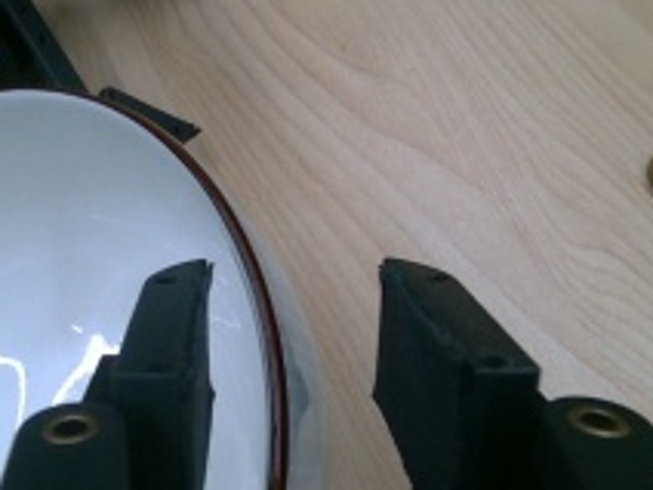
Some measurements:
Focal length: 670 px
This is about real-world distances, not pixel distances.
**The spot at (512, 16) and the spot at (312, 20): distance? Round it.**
8 cm

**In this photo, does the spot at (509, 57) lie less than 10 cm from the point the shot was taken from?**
no

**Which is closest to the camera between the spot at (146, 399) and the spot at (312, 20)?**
the spot at (146, 399)

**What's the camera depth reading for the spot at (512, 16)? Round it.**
29 cm

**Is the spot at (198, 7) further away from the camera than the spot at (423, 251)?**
yes

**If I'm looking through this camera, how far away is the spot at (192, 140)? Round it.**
26 cm

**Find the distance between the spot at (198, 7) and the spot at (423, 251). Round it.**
15 cm

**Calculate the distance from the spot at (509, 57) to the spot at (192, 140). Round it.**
13 cm

